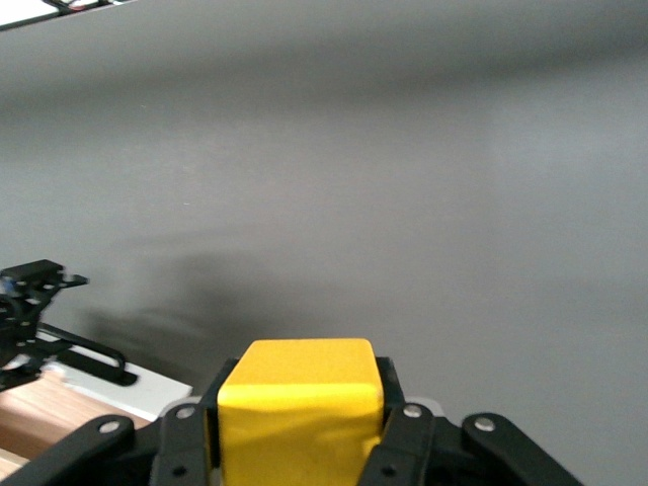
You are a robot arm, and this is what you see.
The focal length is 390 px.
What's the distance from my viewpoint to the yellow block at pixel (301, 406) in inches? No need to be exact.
5 inches

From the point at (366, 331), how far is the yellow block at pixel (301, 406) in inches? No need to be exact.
19 inches

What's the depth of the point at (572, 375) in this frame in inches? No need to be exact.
22 inches

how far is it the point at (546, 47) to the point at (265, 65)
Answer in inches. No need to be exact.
15 inches

